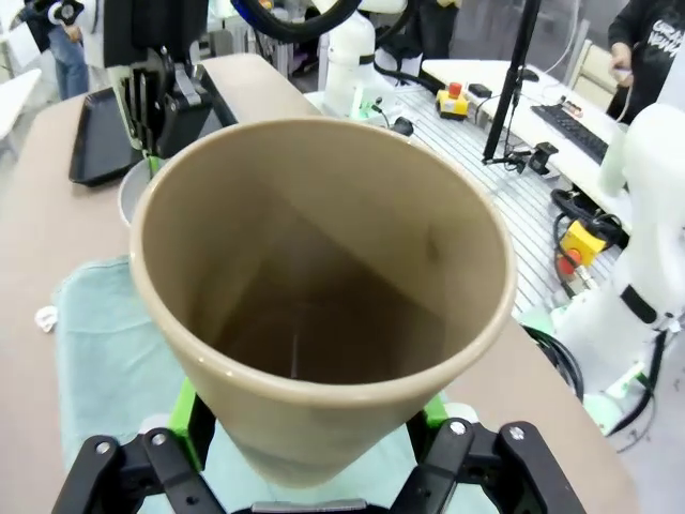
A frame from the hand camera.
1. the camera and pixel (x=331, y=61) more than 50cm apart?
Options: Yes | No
Yes
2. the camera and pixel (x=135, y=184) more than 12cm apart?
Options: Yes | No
Yes
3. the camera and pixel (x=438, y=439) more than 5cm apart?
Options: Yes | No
Yes
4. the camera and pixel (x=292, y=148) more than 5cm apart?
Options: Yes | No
Yes
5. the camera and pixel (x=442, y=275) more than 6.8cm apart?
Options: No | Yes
Yes
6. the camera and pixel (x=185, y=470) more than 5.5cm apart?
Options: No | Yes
Yes
